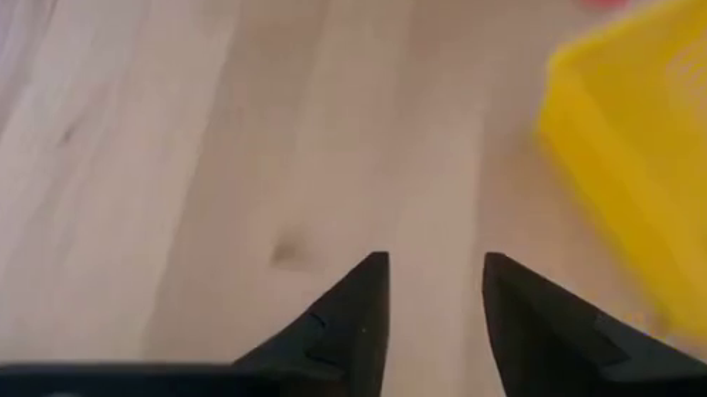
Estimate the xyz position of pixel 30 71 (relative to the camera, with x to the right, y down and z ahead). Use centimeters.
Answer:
(-16.5, -6.5, 25.1)

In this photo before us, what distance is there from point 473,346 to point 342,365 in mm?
168

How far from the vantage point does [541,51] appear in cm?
27.0

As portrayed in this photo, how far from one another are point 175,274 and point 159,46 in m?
0.126

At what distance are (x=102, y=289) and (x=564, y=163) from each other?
0.766ft

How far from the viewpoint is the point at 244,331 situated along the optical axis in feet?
0.696

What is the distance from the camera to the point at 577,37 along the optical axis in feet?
0.898

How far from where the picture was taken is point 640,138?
0.248m

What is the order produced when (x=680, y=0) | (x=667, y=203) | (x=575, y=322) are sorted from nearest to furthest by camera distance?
(x=575, y=322)
(x=680, y=0)
(x=667, y=203)

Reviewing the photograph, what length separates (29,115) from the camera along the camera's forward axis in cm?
24.3

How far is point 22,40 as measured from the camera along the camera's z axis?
0.257 meters

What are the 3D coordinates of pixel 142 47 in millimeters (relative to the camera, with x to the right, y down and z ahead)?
(-112, -81, 259)

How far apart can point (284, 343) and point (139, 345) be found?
16.9 centimetres

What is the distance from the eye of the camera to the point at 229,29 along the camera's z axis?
26.5 cm

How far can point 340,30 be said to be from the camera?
10.56 inches

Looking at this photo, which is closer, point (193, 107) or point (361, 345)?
point (361, 345)

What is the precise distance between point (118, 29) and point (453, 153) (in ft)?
0.636

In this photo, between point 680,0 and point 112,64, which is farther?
point 112,64

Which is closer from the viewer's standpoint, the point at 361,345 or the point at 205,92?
the point at 361,345

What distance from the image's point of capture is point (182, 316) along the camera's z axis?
0.700 ft

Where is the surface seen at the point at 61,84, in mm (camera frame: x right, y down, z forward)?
(-148, -58, 249)

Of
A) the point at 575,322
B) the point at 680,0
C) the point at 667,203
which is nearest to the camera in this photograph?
the point at 575,322

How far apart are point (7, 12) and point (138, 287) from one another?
0.558 feet
